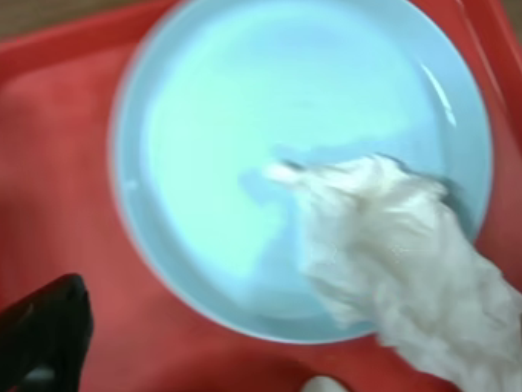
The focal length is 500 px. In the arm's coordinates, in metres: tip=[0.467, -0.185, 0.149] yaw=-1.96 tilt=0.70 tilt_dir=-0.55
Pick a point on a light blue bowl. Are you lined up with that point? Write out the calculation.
Light blue bowl: pixel (299, 69)
Spot straight below the gripper: (266, 263)
Offset right in the picture ~ 0.015 m
Offset up in the picture ~ 0.101 m
Picture right, in the arm's axes = (cos(yaw), sin(yaw)) = (cos(-1.96), sin(-1.96)) = (-0.379, -0.925)
Picture up, in the arm's axes = (-sin(yaw), cos(yaw)) = (0.925, -0.379)
Move = offset right * picture right + offset up * picture up = 0.015 * (-0.379, -0.925) + 0.101 * (0.925, -0.379) = (0.088, -0.052) m
New position = tip + move = (0.467, -0.185) + (0.088, -0.052) = (0.555, -0.237) m
Distance to move = sqrt(0.088**2 + (-0.052)**2) = 0.102 m
Lined up (within 0.02 m)? 0.102 >= 0.02, so no
